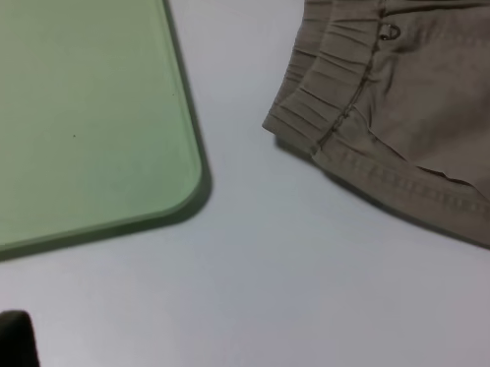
[INFO] lateral correction for the waistband near (336,70): right
[INFO] fingertip plane to the waistband near (336,70): 33.6 cm
